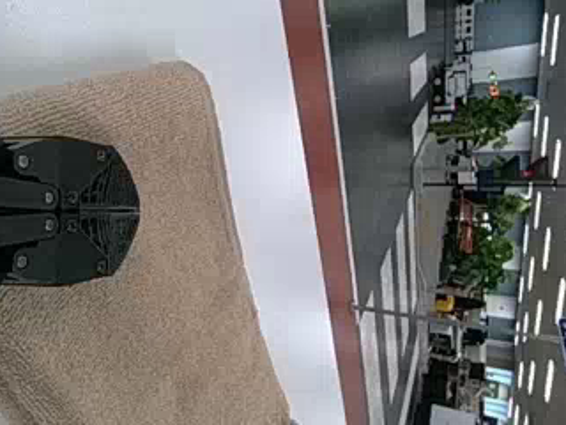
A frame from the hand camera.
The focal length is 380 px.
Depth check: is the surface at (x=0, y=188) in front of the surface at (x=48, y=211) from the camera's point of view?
yep
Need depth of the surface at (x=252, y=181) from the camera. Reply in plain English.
Estimated at 358 mm.
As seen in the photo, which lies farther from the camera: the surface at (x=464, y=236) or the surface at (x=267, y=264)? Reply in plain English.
Farther: the surface at (x=464, y=236)
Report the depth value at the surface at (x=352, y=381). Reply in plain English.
Roughly 3397 mm.
